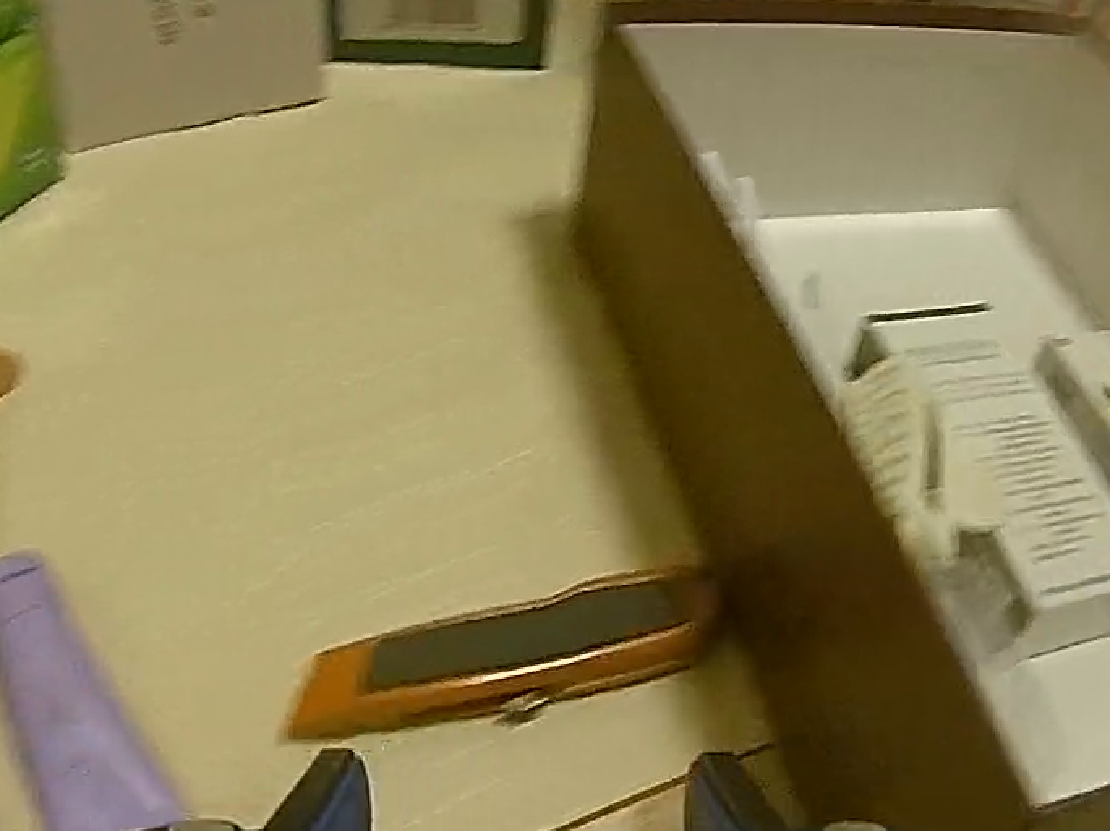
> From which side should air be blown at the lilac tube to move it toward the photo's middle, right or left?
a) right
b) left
b) left
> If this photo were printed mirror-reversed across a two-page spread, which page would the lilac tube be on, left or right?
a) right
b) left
a) right
